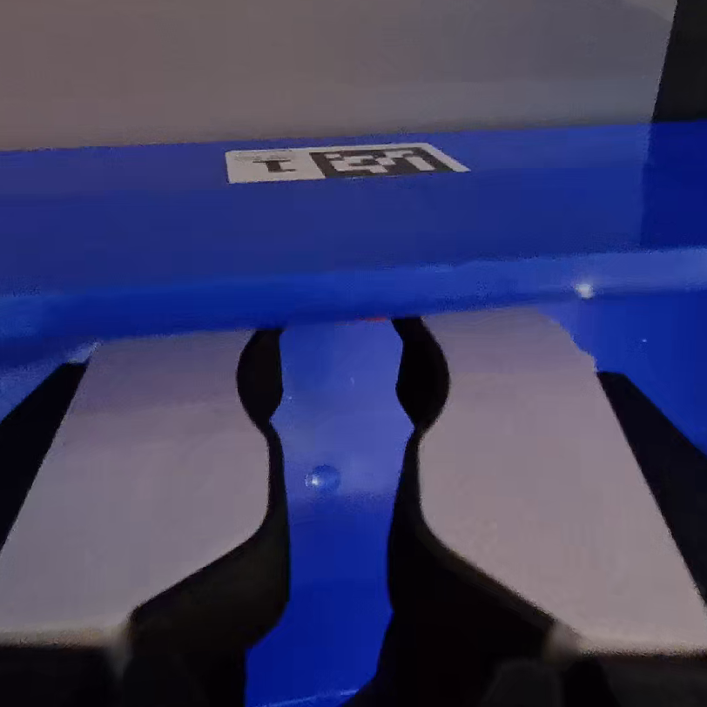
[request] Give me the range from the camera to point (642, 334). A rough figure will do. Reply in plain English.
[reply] In camera coordinates, point (642, 334) has a depth of 20 centimeters.
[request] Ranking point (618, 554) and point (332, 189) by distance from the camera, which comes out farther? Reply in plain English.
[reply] From the camera's viewpoint, the farther of point (618, 554) and point (332, 189) is point (332, 189).
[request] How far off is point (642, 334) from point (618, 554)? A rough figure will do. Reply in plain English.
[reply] The Euclidean distance from point (618, 554) to point (642, 334) measures 14 centimeters.
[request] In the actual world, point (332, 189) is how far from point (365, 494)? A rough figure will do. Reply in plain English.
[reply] Going straight from point (332, 189) to point (365, 494) covers 13 centimeters.
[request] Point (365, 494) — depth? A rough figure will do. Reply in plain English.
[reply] The camera's distance to point (365, 494) comes out to 20 centimeters.
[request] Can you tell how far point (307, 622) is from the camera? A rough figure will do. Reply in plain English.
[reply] The camera sees point (307, 622) at a depth of 23 centimeters.
